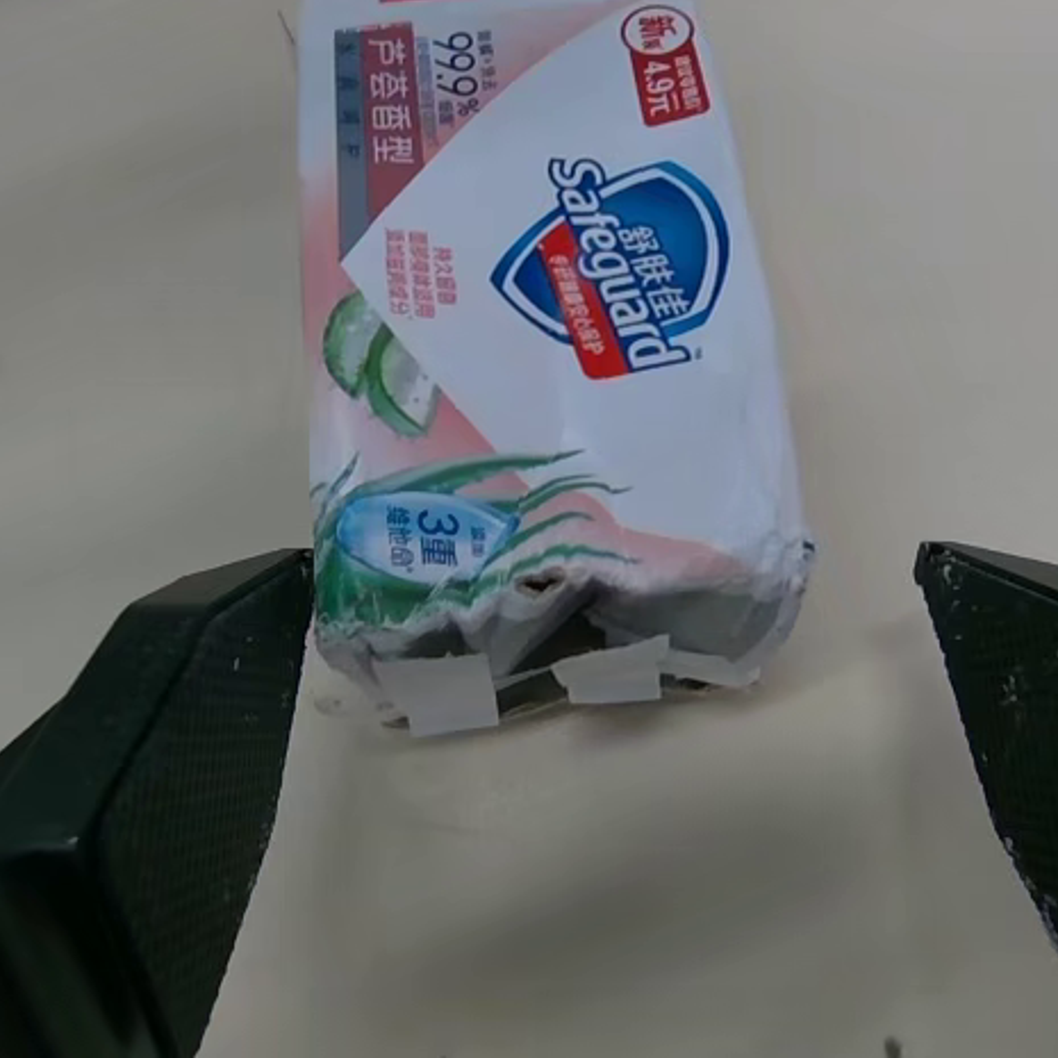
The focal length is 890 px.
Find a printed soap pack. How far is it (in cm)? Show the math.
Location: (549, 444)
Opposite edges: (310, 352), (774, 334)
Span in pixels = sqrt((774 - 310)^2 + (352 - 334)^2) = 464 px
Real span: about 5.2 cm
Depth = focal length * real span / span in pixels = 890 * 5.2 / 464 = 10.0 cm
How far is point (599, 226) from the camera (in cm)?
10.8
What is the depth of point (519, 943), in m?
0.106
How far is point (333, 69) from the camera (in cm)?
12.1
